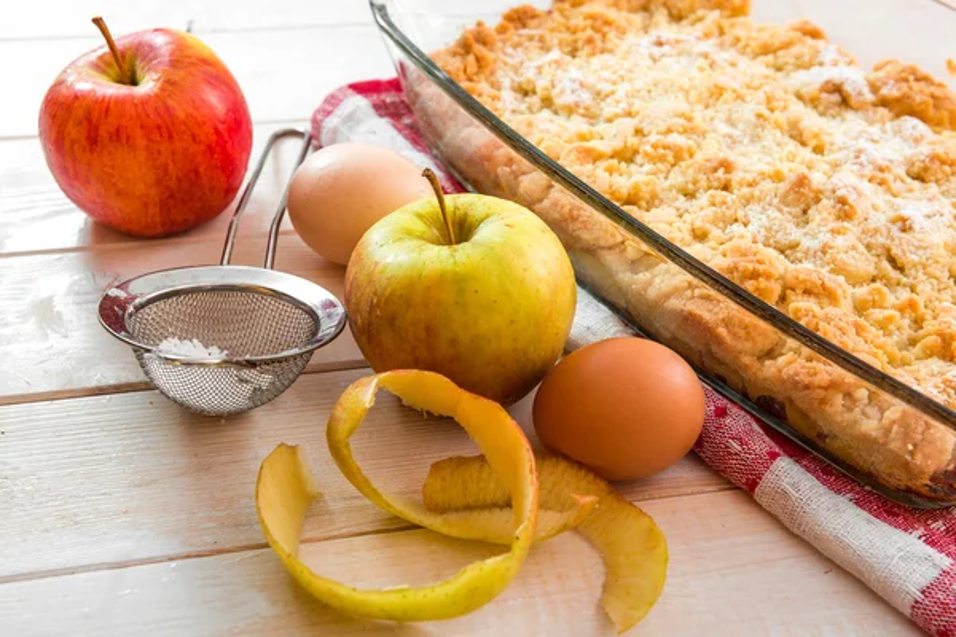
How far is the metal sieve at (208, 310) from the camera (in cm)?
63.6
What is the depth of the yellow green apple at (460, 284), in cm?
60.2
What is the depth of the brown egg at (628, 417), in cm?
58.7
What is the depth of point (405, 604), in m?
0.576
